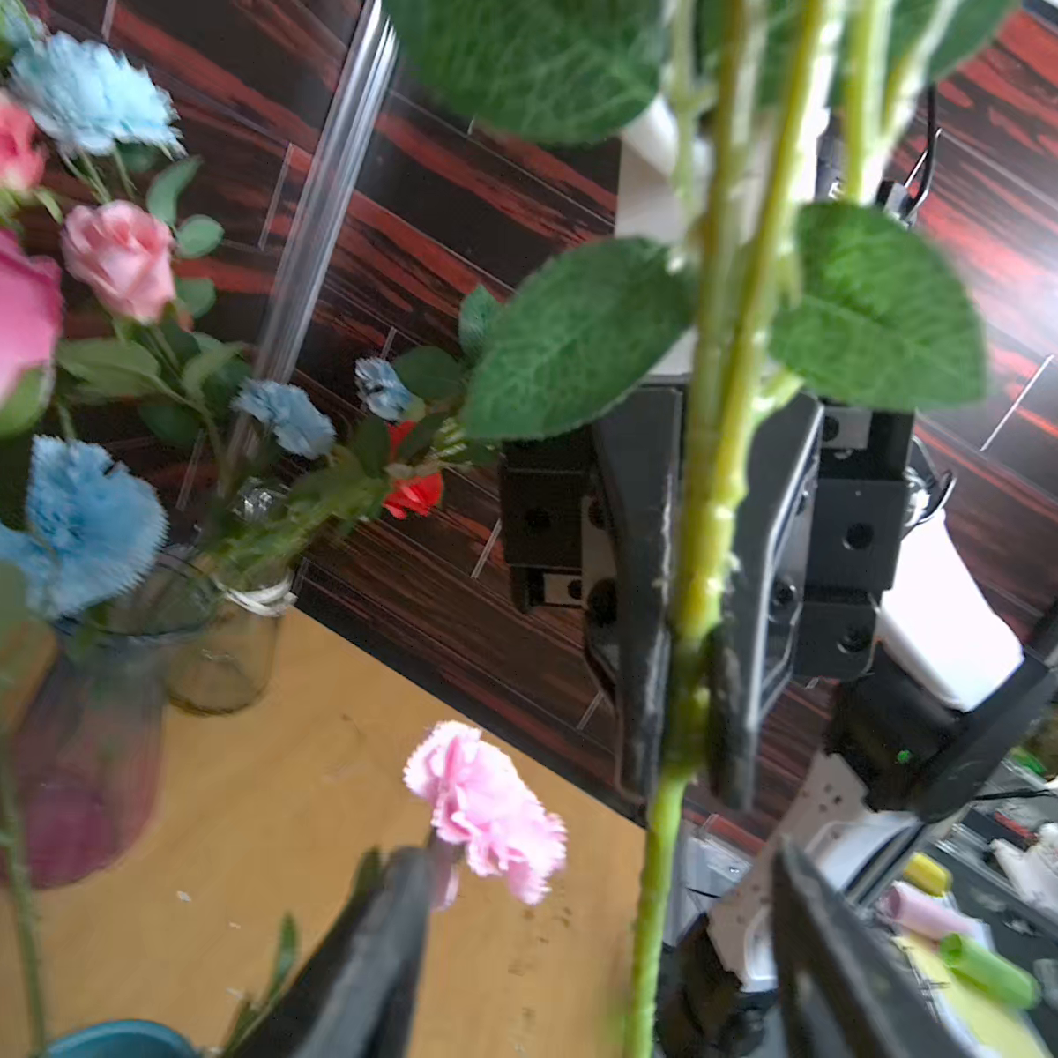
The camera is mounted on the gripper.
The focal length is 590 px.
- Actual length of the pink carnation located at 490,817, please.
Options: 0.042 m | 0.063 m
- 0.063 m
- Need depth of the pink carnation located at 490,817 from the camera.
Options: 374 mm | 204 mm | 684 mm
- 204 mm
